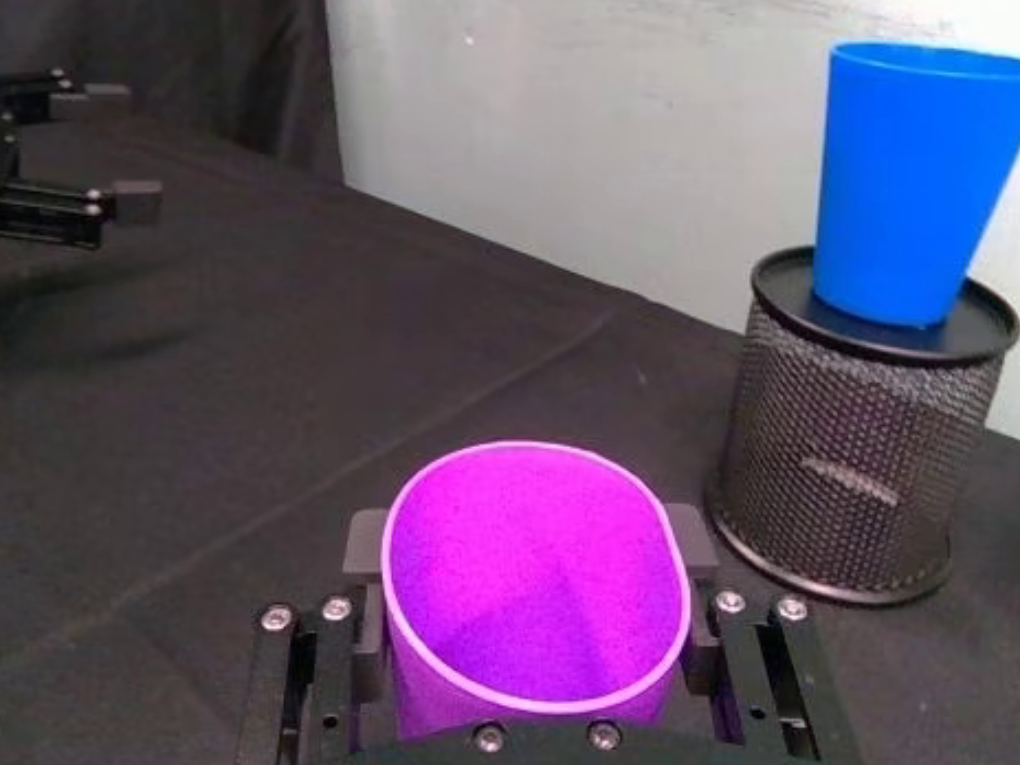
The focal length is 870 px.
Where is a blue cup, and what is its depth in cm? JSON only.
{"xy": [928, 122], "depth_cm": 24.4}
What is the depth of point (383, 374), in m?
0.419
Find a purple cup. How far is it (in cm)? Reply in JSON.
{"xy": [537, 590], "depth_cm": 16.6}
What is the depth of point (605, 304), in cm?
49.9
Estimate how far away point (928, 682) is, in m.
0.264
